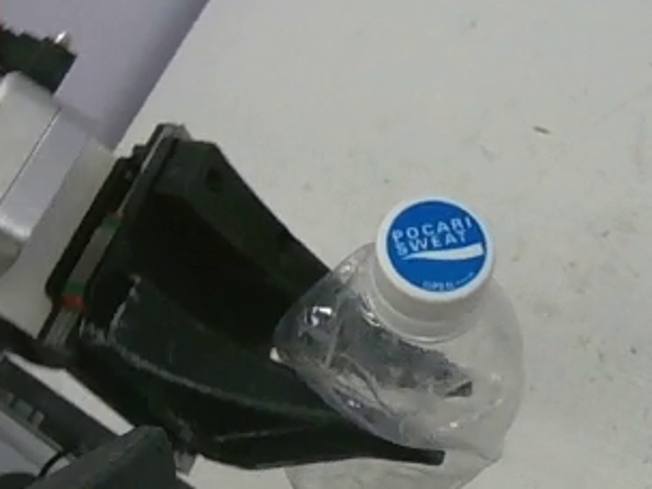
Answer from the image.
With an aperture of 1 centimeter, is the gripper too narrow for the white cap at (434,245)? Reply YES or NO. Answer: YES
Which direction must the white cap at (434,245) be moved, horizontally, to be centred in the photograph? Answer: left
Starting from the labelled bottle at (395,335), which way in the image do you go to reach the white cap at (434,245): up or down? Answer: up
